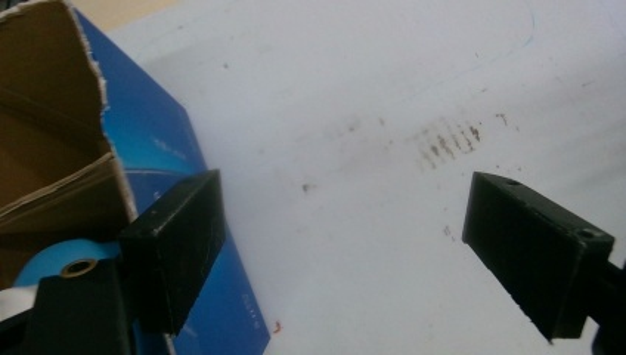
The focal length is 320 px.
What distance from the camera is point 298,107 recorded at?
0.332 metres

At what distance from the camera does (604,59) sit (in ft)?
1.087

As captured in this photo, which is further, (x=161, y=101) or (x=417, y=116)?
(x=417, y=116)

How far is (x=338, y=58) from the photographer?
1.110 ft

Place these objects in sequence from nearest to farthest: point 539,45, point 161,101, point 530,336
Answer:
point 161,101, point 530,336, point 539,45

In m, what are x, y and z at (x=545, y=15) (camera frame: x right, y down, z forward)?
(0.248, -0.173, 0.339)

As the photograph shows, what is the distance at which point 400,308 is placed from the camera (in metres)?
0.303

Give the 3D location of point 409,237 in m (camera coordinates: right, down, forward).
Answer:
(0.094, 0.058, 0.312)

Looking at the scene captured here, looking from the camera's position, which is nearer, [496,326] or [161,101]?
[161,101]

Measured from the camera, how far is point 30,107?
236 millimetres

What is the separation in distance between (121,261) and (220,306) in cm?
16.3

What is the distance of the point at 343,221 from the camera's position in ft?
1.034

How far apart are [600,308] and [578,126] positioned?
344mm

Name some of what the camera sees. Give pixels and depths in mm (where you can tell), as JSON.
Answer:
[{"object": "light blue roll", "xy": [55, 262]}, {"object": "box", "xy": [158, 148], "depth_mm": 217}]

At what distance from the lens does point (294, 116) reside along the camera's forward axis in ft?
1.085

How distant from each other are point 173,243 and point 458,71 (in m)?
0.342

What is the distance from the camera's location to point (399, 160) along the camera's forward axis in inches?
12.68

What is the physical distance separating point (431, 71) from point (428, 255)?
0.187 metres
